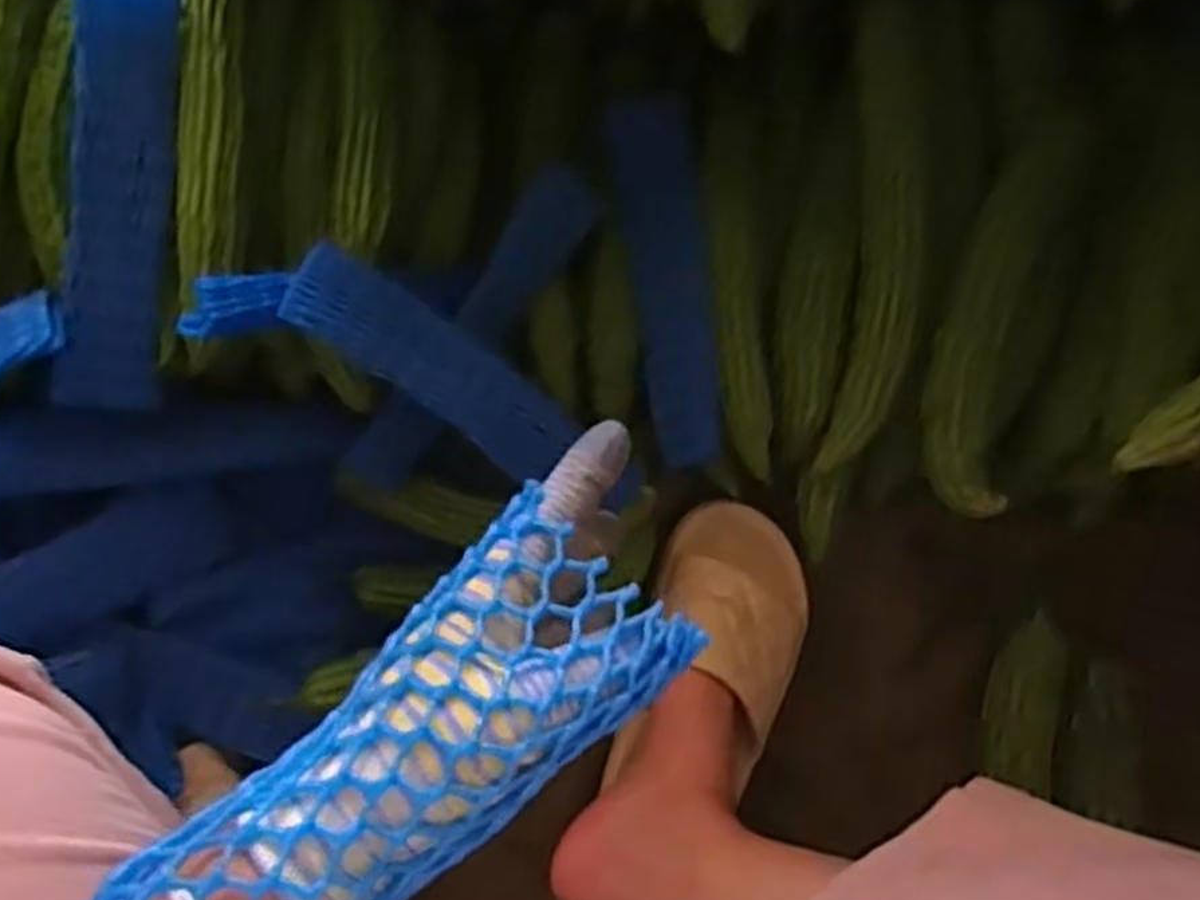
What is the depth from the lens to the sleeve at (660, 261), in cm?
65.8
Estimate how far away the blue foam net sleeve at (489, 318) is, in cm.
64.3
